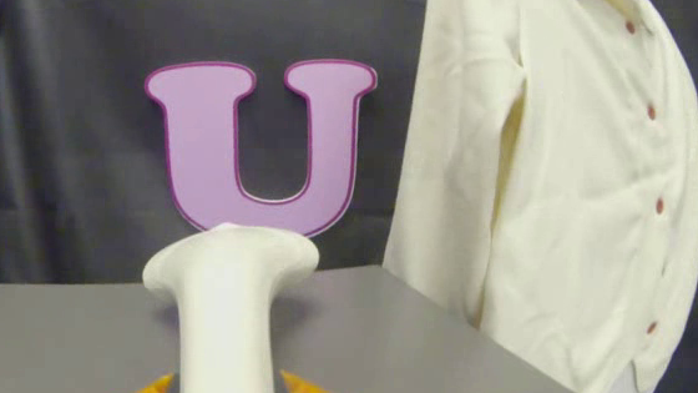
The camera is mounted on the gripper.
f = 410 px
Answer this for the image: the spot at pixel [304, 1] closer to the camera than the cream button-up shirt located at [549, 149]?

no

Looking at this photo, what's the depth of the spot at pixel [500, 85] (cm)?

approx. 24.0cm

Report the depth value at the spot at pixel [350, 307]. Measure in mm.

approx. 281mm

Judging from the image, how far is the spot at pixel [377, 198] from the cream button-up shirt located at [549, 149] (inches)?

approx. 14.8in

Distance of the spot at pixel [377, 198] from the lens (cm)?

approx. 61.9cm

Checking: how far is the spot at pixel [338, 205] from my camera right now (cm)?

approx. 59.5cm

